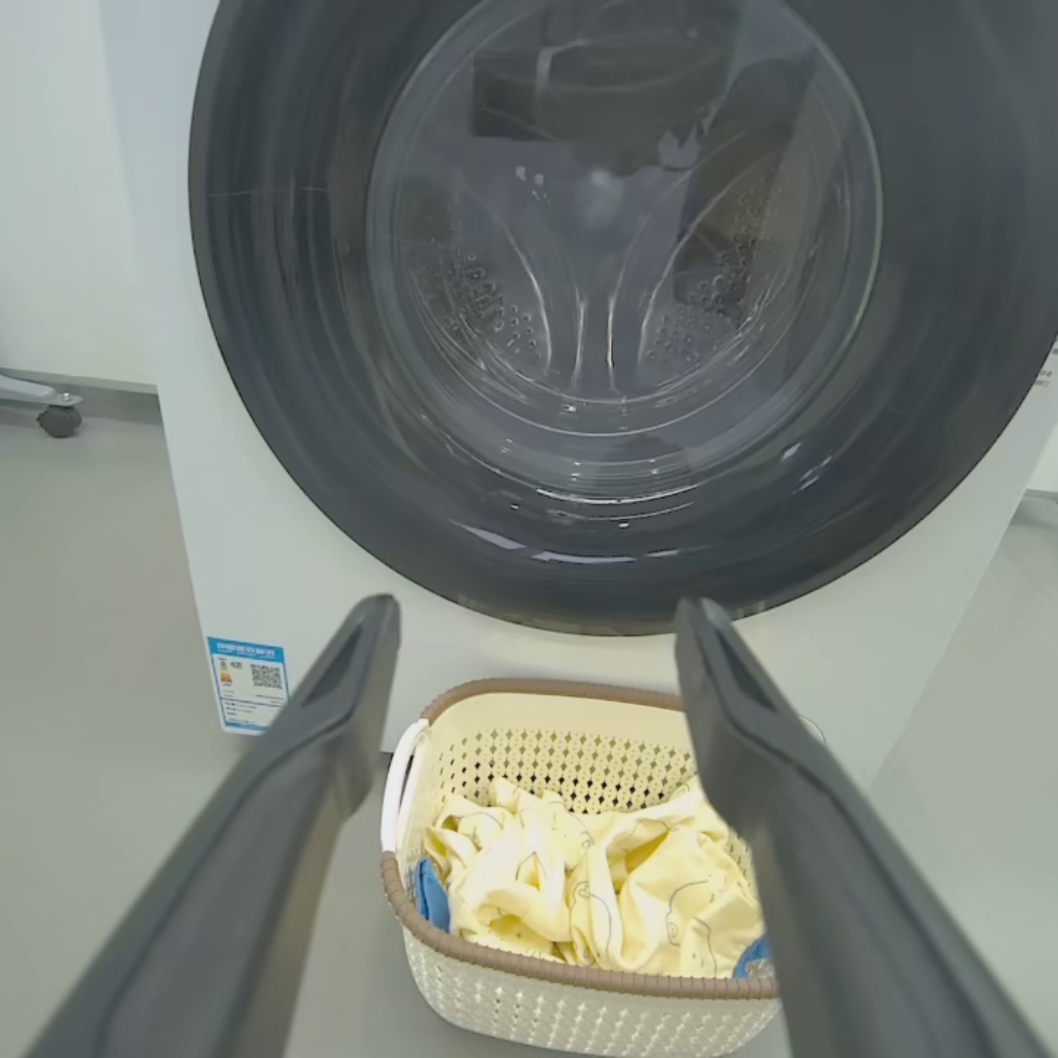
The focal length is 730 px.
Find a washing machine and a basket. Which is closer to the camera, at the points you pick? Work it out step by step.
Washing machine: at (604, 266), depth ≈ 45.5 cm
Basket: at (578, 739), depth ≈ 58.5 cm
Comparison: 45.5 < 58.5
Answer: washing machine
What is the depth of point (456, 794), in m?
0.582
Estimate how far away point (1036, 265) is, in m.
0.357
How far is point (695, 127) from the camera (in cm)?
39.7
